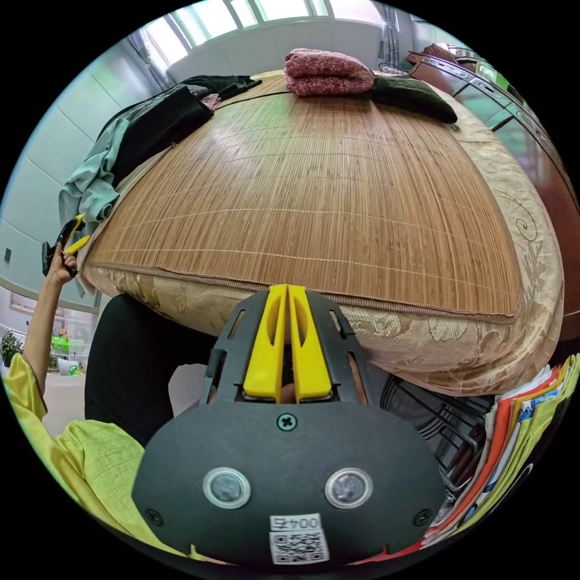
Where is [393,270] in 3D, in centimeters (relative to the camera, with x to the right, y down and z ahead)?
(12.0, -2.6, 17.1)

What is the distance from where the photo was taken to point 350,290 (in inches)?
6.85

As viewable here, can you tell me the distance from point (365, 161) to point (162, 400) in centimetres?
59.8

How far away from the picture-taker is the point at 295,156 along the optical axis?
23.6 centimetres

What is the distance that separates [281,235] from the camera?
204mm

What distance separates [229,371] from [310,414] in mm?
38

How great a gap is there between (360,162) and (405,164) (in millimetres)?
90

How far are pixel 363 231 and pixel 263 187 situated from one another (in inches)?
6.41

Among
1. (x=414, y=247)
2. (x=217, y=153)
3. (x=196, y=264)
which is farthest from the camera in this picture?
(x=217, y=153)

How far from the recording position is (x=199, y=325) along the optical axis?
0.836 ft

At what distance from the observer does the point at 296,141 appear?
24.7 centimetres

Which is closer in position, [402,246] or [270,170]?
[402,246]

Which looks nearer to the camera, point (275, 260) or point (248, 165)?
point (275, 260)

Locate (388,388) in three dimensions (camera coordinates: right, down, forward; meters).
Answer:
(0.421, 0.400, 0.570)

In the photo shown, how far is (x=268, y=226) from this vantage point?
0.211 metres

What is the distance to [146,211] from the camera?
28.2 centimetres

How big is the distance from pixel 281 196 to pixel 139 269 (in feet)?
0.954

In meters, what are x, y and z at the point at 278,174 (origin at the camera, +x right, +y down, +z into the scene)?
(-0.016, -0.189, 0.230)

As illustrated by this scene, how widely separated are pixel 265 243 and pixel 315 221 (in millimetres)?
69

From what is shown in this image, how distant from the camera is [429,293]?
0.155 meters

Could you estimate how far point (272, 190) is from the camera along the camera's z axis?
0.224 meters

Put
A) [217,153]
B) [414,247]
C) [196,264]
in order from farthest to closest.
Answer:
[217,153] → [196,264] → [414,247]
